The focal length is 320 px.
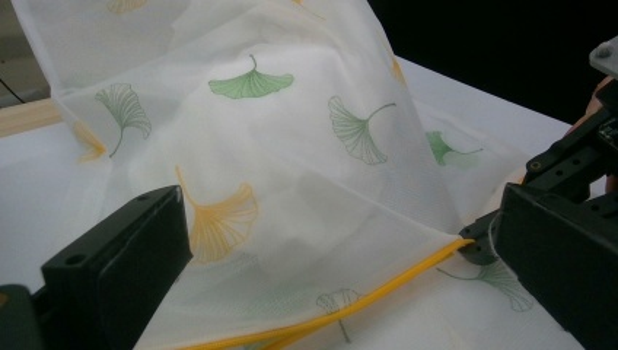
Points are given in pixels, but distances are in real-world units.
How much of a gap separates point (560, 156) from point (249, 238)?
195mm

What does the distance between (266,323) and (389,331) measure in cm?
6.9

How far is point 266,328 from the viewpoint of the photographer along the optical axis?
0.17m

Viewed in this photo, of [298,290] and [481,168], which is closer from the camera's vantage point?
[298,290]

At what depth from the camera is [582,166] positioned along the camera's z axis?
0.18 meters

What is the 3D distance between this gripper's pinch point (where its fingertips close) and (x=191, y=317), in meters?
0.12

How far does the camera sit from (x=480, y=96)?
39.7 cm

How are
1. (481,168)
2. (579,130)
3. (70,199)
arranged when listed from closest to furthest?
1. (579,130)
2. (70,199)
3. (481,168)

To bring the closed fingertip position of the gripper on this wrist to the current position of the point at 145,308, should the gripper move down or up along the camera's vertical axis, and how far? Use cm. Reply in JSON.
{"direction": "down", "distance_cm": 2.3}

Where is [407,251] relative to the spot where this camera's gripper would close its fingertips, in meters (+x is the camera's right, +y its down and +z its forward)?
(0.056, 0.044, 0.098)

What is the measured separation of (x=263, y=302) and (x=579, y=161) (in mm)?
199

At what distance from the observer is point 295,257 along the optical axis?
0.672 feet

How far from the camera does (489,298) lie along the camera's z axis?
19.4cm

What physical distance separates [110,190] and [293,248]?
5.69 inches

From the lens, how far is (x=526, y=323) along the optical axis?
7.23 inches

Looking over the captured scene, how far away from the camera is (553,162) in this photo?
0.614 ft

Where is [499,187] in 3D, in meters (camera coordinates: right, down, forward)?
(0.163, 0.010, 0.271)

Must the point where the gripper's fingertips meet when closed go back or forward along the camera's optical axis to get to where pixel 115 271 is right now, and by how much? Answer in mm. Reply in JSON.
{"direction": "back", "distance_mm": 53}

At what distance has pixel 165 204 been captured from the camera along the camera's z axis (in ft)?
0.26

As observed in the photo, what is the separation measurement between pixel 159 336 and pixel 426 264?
0.16 m

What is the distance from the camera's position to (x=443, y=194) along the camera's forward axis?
0.25 meters

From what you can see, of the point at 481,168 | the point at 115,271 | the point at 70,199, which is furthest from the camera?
the point at 481,168

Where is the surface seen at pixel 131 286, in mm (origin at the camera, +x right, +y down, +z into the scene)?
(-37, 23, 65)

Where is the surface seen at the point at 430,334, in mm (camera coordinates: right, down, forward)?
(68, 89, 175)

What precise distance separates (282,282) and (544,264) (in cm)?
14.4

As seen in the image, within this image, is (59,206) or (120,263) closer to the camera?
(120,263)

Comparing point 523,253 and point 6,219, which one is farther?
point 6,219
